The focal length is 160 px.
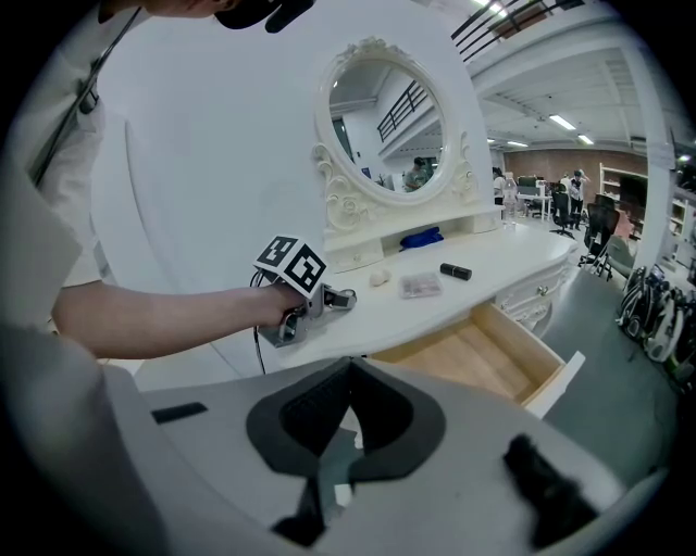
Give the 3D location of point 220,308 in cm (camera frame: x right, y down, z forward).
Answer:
(-16.6, 3.9, 17.2)

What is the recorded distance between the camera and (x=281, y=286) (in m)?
0.229

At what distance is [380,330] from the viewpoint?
0.272 meters

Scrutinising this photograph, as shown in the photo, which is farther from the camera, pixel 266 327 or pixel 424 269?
pixel 424 269

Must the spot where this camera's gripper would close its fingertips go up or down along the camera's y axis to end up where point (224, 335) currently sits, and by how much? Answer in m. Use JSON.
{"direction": "down", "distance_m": 0.023}

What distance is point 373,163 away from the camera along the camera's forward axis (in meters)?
4.531

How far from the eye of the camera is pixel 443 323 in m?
0.268

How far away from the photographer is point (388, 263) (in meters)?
0.505

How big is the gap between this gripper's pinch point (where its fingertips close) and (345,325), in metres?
0.205

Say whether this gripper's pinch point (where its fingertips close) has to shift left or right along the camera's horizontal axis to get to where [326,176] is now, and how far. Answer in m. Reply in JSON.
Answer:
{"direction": "left", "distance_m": 0.081}

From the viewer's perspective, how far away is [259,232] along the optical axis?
0.568 m

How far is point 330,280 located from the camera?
1.645 feet

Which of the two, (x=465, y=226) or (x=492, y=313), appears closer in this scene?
(x=492, y=313)

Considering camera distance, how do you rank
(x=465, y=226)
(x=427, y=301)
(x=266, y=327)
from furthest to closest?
(x=465, y=226), (x=427, y=301), (x=266, y=327)

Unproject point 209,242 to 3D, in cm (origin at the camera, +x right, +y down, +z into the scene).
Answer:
(-58.9, -14.6, 54.2)

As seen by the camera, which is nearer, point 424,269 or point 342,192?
point 424,269

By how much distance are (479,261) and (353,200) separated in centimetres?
43.7

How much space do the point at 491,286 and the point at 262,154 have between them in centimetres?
77.7

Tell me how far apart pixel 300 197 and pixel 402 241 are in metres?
0.415

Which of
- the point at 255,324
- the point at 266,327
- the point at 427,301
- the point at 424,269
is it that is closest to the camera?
the point at 255,324

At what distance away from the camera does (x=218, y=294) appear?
0.178 meters

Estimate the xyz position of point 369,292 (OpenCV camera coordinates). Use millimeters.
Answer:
(40, 35, 386)

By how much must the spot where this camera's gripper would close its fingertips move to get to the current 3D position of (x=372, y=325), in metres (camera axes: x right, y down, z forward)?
(0.044, 0.033, 0.183)

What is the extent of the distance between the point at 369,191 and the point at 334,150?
0.185m

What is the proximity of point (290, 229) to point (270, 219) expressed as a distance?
8.7cm

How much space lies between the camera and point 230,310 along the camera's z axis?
179 millimetres

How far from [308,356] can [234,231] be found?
22.62 inches
